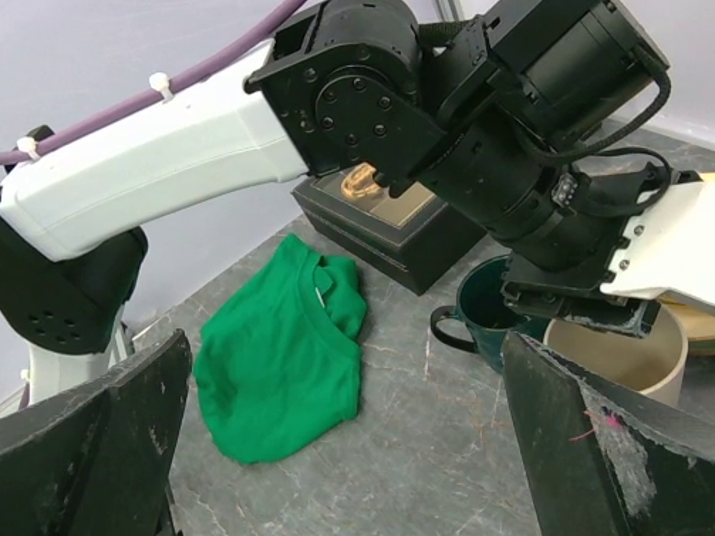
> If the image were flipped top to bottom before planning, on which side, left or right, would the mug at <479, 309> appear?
right
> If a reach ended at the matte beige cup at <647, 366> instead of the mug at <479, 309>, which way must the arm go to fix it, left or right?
left
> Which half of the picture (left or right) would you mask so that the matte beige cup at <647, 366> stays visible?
left
